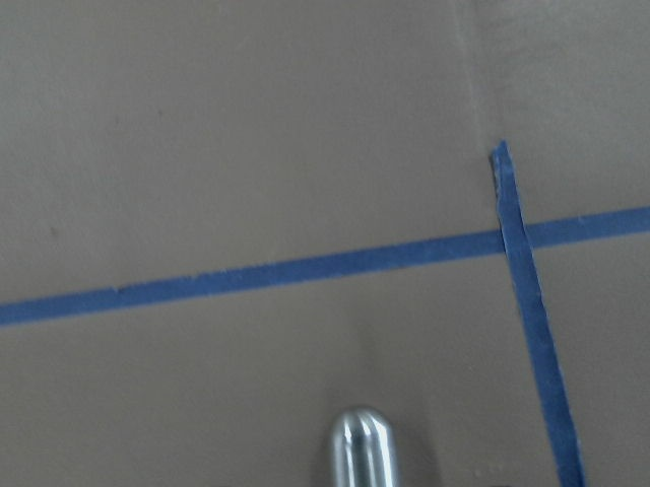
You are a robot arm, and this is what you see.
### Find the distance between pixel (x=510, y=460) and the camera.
17.1 centimeters

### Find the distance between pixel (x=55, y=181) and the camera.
21.9 centimeters

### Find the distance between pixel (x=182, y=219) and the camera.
20.7 centimeters

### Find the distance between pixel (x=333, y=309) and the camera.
19.0 centimeters

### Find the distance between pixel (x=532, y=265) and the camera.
18.5 centimeters

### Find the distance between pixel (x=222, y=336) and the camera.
19.3 centimeters

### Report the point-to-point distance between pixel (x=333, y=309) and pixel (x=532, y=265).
8.0 centimeters

